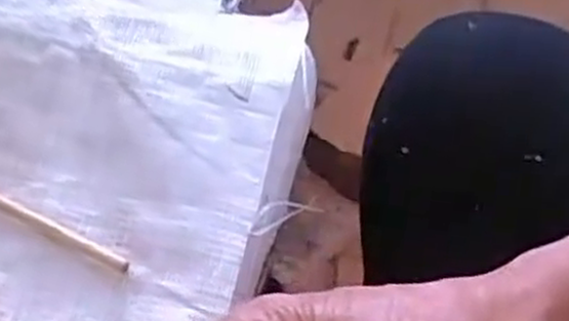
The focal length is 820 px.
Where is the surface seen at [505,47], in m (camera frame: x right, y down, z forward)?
(0.119, -0.061, 0.448)

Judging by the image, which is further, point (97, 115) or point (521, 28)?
point (521, 28)

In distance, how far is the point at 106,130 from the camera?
36.3cm

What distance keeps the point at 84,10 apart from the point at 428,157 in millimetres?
222

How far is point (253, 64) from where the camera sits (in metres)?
0.38

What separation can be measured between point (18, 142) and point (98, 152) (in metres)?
0.04

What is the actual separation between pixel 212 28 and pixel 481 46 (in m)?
0.15

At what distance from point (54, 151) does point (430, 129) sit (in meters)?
0.23

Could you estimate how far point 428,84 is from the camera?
0.47m

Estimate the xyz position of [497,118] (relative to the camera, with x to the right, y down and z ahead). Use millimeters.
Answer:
(121, -24, 473)

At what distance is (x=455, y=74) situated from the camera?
462mm

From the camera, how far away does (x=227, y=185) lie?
0.35 m

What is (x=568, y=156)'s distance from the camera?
479 mm

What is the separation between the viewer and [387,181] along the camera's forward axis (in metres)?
0.51

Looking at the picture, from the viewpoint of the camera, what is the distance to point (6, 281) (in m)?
0.33

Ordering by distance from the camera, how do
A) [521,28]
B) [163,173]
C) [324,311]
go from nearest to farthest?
[324,311] → [163,173] → [521,28]

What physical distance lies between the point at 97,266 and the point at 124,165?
0.154 feet

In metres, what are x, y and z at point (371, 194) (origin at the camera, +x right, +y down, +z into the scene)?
(0.055, 0.021, 0.522)

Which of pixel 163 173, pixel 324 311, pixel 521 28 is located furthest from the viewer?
pixel 521 28

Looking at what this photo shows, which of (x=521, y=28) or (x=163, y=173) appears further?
(x=521, y=28)

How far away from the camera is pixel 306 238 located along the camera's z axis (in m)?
0.87

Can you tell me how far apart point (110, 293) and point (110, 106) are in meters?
0.09
